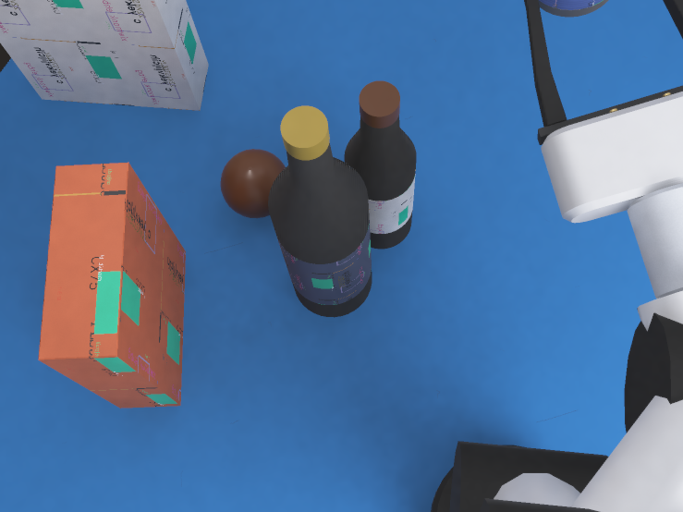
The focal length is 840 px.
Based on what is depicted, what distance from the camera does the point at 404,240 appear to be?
821mm

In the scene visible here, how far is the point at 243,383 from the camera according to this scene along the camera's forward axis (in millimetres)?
781

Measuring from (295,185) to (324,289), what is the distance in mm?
155

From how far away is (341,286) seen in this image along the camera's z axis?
71.6 cm

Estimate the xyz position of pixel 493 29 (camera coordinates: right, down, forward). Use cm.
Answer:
(16.2, -24.2, 89.9)

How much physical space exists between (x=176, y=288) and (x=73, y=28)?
0.253 m

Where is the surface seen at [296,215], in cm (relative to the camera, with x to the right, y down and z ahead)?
(-3.3, -2.9, 60.5)

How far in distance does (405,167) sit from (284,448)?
27.6cm

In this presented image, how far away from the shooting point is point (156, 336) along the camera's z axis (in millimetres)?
701

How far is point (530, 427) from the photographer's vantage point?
75.4cm

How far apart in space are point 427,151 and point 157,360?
344 mm

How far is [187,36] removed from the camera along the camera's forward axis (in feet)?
2.665

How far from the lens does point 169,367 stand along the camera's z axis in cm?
74.0

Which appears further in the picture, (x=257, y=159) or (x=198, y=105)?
(x=198, y=105)

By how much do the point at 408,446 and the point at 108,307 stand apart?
30.3cm

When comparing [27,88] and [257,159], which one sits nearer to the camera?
[257,159]

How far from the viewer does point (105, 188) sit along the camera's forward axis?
63.6cm

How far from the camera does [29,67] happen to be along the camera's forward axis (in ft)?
2.746

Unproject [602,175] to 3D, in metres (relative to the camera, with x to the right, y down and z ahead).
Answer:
(0.165, -0.051, 0.534)

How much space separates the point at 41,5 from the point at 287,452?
449 mm
